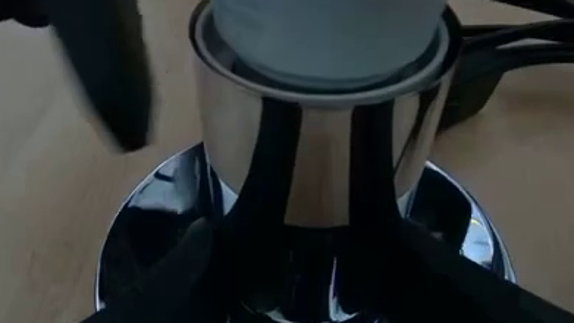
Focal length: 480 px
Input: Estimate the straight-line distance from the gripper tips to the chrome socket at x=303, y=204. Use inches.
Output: 1.4 inches
